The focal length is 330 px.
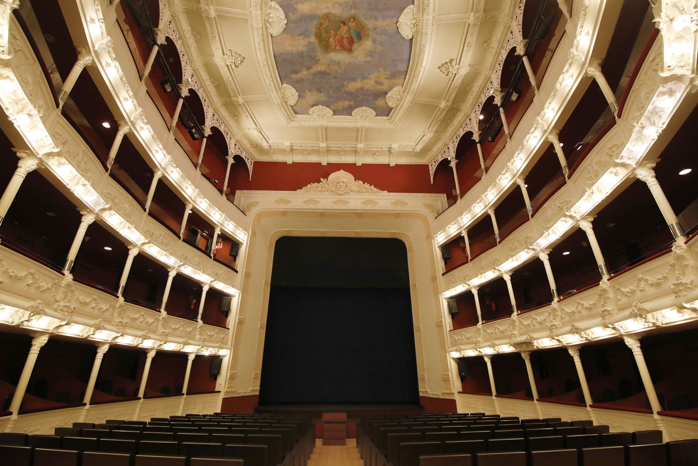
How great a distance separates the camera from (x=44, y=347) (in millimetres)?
10383

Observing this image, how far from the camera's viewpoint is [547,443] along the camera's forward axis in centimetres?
419

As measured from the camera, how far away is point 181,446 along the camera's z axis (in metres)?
4.13

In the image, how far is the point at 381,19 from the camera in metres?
13.0

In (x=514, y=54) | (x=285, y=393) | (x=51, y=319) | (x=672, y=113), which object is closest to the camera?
(x=672, y=113)

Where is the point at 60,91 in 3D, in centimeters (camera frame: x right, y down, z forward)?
(-812, -398, 920)

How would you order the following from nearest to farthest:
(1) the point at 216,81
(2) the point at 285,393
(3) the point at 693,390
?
(3) the point at 693,390 → (1) the point at 216,81 → (2) the point at 285,393

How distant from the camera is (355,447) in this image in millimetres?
10719

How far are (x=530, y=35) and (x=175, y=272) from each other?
1531cm

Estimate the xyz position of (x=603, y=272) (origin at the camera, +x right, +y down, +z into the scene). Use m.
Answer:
(6.05, 0.95, 7.78)

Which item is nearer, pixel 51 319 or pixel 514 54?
pixel 51 319

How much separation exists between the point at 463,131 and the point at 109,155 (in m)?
14.6

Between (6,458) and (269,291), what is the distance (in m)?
16.6

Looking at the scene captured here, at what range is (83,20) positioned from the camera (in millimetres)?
7527

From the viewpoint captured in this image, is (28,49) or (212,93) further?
(212,93)

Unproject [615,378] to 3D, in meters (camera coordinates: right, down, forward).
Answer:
(8.53, 4.66, 10.48)

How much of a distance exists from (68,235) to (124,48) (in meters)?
6.13

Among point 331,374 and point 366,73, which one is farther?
point 331,374

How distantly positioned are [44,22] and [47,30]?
196mm

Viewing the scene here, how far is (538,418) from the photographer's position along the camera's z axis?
32.8ft

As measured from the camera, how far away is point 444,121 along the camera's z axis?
1709 cm

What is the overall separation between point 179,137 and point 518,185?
46.4 feet

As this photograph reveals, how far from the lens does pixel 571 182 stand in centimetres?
891
